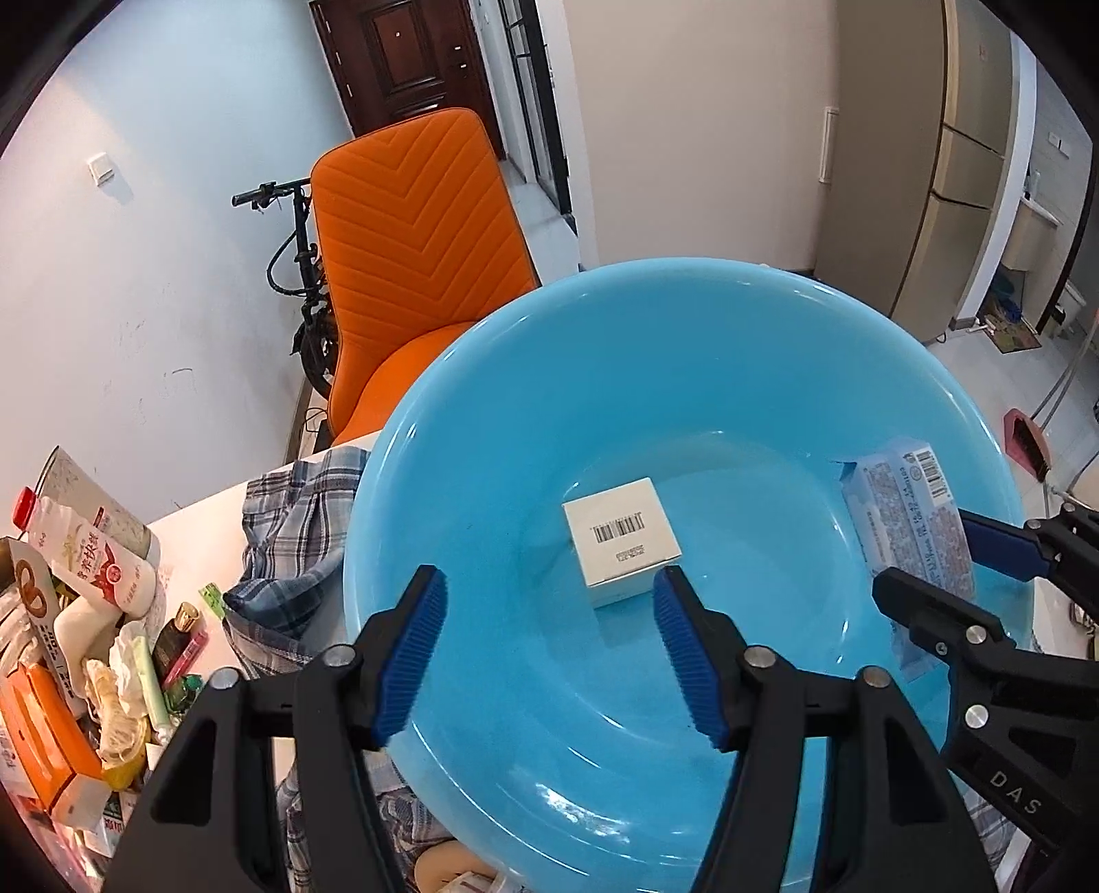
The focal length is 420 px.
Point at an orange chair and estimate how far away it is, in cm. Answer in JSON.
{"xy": [413, 255], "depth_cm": 72.2}
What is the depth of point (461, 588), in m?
0.181
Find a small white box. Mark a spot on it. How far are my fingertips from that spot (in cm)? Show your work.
Where the fingertips would meet: pixel (548, 574), depth ≈ 13.1 cm
Small white box: pixel (620, 540), depth ≈ 21.0 cm
Ahead = object depth − fingertip depth = 21.0 − 13.1 = 7.9 cm
Right of the fingertips ≈ 3.6 cm
Down from the fingertips ≈ 0.4 cm
Distance = √(ahead² + right² + down²) = √(7.9² + 3.6² + 0.4²) = 8.7 cm
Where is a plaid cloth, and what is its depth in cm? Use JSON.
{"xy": [296, 536], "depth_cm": 28.4}
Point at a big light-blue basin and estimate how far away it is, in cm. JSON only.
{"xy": [481, 440], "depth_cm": 20.3}
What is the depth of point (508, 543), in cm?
23.1
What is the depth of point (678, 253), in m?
1.354
